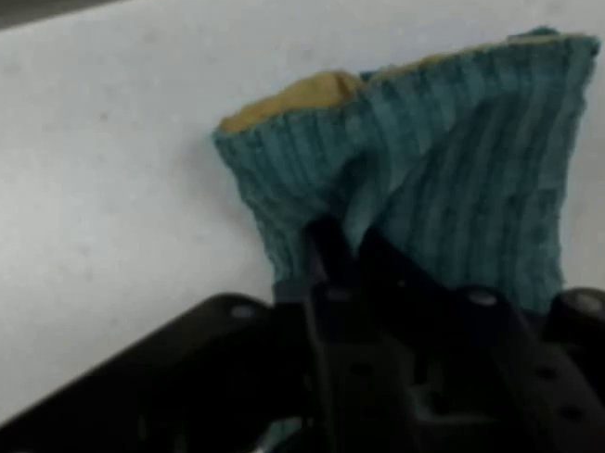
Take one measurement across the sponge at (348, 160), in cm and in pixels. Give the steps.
True span ≈ 7.7 cm
Endpoints: (219, 154), (568, 172)
Apparent span = √((568 - 219)² + (172 - 154)²) = 349 px
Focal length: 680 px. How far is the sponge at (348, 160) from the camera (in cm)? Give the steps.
Depth = focal length · true span / apparent span = 680 · 7.7 / 349 = 15.0 cm
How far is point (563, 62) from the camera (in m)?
0.138
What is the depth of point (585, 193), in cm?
17.5
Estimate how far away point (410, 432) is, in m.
0.084
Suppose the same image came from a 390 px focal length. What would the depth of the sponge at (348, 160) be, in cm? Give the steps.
Depth = focal length · true span / apparent span = 390 · 7.7 / 349 = 8.6 cm
